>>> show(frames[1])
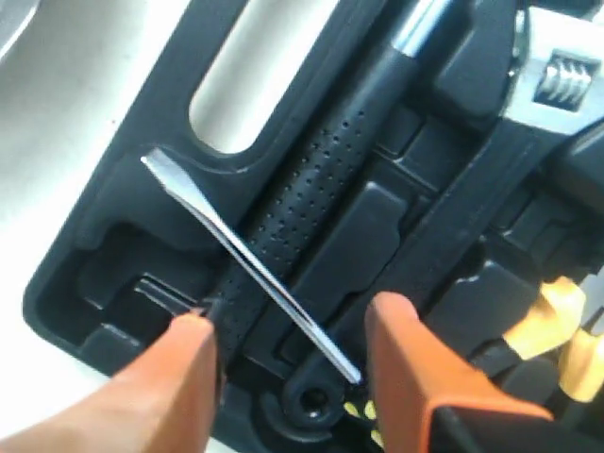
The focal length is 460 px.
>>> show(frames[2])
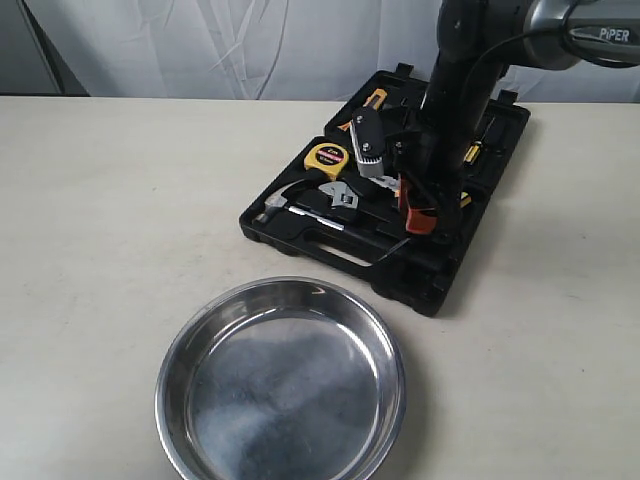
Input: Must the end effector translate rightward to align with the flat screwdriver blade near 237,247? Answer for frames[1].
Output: Nope
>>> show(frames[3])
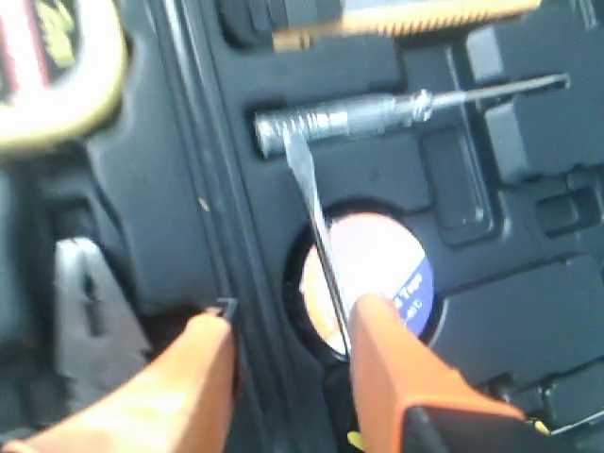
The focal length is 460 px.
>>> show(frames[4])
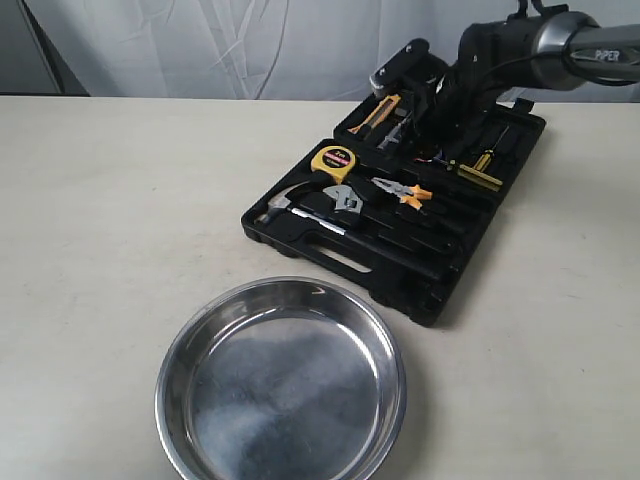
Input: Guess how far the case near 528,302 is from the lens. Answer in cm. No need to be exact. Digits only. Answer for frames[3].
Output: 18
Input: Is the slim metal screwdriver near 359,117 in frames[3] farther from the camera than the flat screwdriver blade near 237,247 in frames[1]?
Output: Yep
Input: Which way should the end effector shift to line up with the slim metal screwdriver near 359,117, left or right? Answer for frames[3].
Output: right
